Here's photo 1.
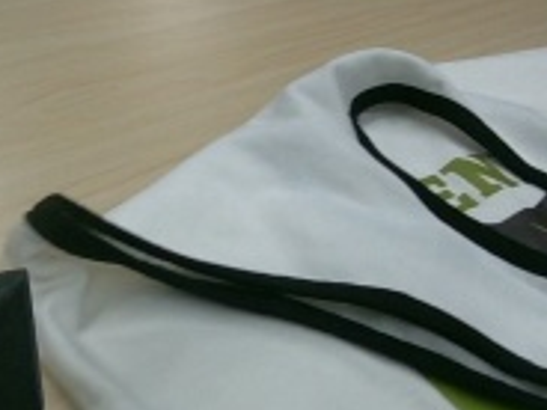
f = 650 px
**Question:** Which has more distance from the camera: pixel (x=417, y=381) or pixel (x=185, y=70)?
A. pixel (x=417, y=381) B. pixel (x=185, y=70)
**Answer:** B

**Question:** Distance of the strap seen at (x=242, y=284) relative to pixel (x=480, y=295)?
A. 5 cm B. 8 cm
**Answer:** B

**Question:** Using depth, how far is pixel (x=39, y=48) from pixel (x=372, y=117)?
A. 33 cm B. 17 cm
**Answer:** B

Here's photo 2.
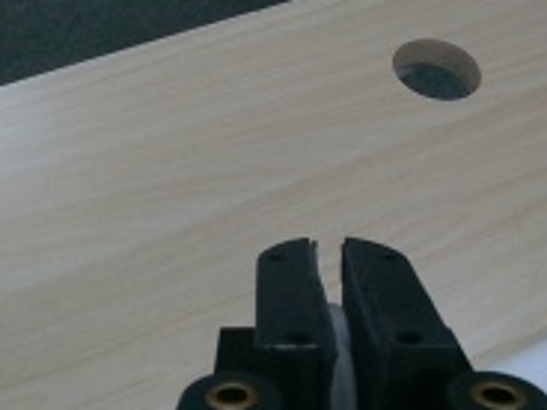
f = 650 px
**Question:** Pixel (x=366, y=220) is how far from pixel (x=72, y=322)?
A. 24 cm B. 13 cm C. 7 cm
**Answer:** B

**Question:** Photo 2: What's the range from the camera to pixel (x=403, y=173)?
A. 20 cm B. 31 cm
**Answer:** B

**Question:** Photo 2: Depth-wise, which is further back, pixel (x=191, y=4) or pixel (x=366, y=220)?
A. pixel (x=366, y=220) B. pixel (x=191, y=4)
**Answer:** B

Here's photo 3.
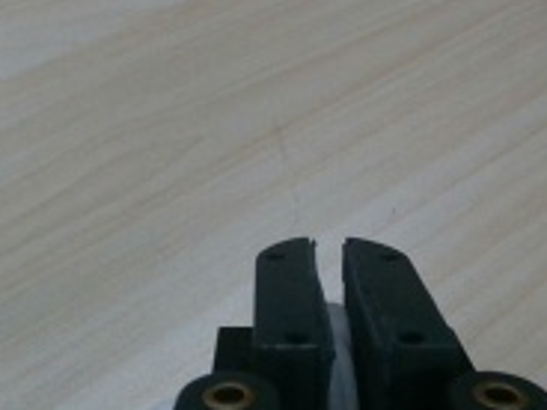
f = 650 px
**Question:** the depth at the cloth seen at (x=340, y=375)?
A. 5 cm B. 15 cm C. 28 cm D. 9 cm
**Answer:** D

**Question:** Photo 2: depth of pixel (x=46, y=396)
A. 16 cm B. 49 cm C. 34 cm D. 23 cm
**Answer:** D

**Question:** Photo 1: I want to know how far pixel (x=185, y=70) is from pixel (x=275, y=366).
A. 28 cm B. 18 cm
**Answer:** B

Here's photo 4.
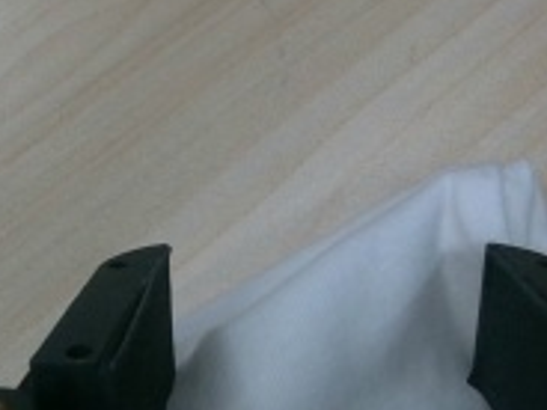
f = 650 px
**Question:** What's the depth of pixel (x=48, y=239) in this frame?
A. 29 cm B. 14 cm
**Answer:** B

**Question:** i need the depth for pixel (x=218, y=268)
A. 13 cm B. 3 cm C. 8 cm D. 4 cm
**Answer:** A

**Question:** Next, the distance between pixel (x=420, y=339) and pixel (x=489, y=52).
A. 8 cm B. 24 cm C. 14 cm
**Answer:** A

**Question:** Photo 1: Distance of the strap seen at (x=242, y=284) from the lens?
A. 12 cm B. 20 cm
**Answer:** B

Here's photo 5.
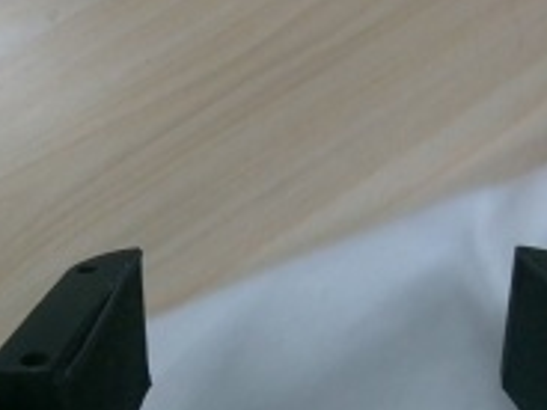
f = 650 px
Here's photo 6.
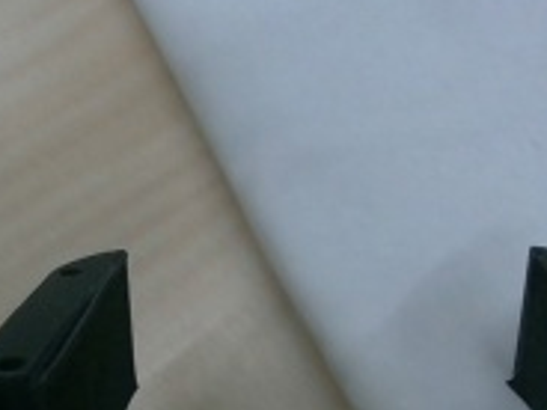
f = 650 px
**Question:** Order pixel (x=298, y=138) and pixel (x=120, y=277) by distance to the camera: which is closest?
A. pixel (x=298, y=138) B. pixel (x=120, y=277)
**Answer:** B

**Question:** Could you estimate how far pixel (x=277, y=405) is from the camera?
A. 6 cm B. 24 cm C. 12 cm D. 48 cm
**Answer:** C

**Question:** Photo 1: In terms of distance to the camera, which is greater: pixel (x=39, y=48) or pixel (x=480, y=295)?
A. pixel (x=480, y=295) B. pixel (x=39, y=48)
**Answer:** B

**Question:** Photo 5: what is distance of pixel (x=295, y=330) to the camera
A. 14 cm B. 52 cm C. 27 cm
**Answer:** A

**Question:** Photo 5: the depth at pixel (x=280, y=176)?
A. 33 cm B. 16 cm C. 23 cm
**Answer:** B

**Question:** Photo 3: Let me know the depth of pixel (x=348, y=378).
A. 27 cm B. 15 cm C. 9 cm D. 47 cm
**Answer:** C

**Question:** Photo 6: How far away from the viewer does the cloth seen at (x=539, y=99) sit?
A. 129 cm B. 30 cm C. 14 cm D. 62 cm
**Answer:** C

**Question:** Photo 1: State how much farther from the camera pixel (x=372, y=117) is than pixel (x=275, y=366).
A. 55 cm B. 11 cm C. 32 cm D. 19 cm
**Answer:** B

